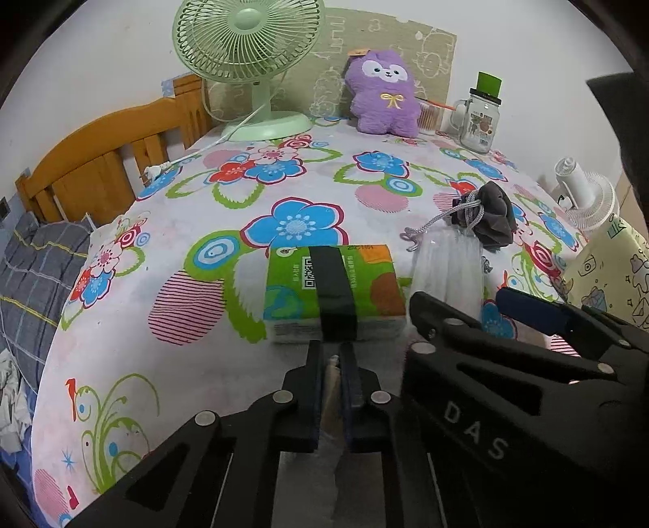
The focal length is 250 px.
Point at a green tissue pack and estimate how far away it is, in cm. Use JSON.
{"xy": [323, 292], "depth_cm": 12.7}
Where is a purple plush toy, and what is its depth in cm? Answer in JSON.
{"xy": [379, 81], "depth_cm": 34.3}
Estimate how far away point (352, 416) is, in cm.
7.2
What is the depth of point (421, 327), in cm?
10.9
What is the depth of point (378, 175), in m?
0.274
